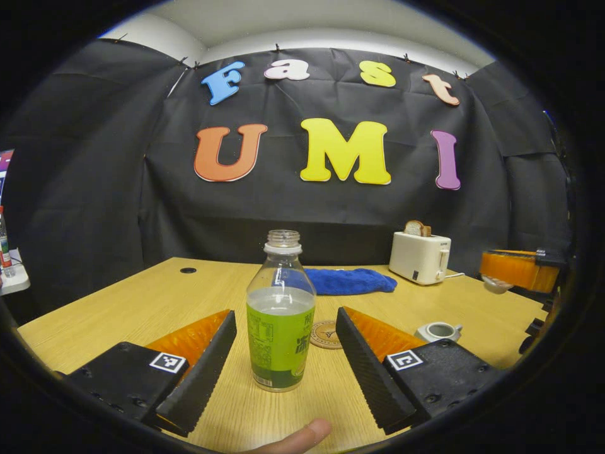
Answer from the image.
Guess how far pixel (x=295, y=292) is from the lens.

128 mm

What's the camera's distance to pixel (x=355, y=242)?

675 mm

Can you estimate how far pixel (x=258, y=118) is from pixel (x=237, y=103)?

148 mm

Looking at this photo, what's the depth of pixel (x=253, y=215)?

645 mm

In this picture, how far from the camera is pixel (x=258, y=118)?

643 mm

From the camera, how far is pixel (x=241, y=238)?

659 mm

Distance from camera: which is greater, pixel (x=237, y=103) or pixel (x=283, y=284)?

pixel (x=237, y=103)

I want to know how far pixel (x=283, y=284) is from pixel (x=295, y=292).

10 mm

